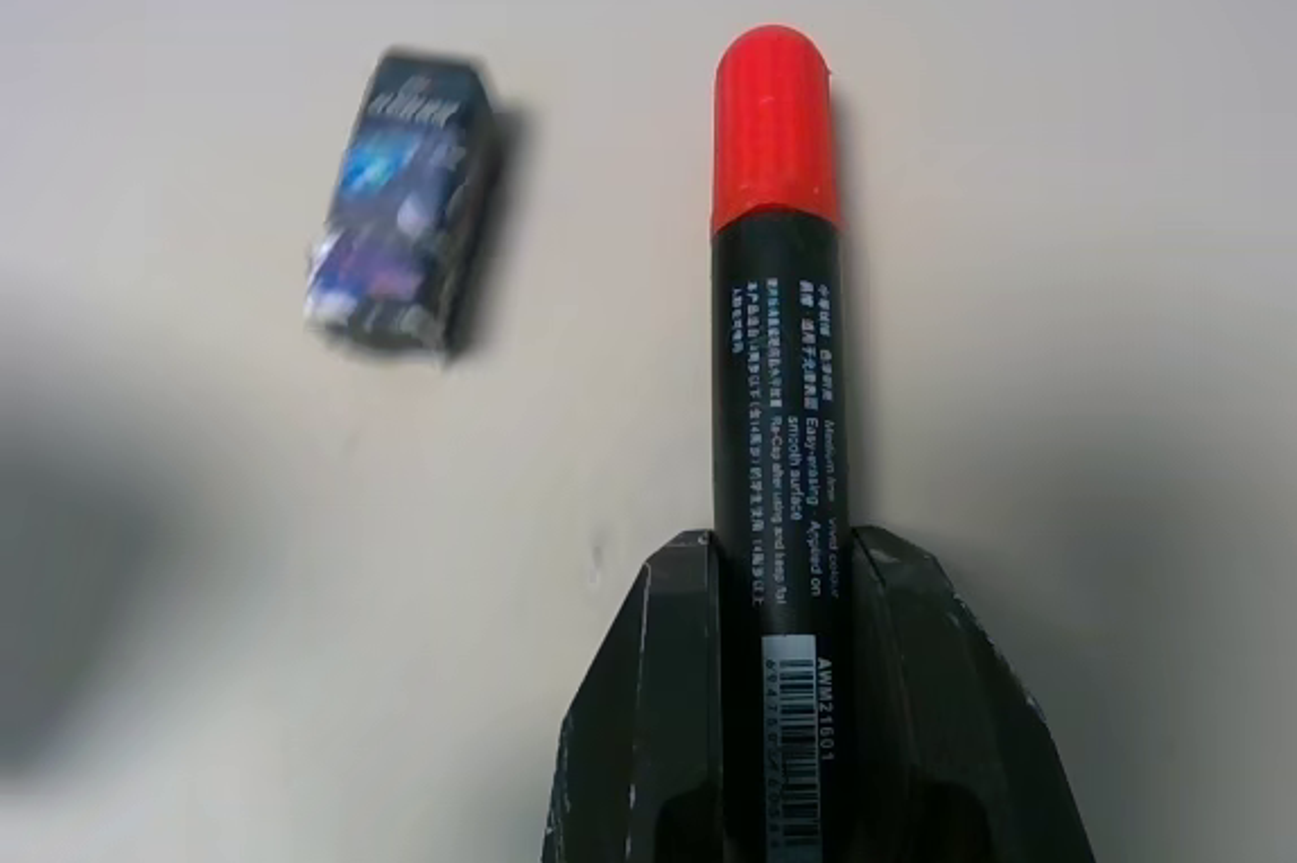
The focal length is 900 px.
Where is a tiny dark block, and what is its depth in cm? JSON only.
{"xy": [407, 202], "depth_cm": 12.7}
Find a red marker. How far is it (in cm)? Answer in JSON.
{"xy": [773, 376], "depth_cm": 11.6}
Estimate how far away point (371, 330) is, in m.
0.13
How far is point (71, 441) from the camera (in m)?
0.13
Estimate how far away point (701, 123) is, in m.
0.15
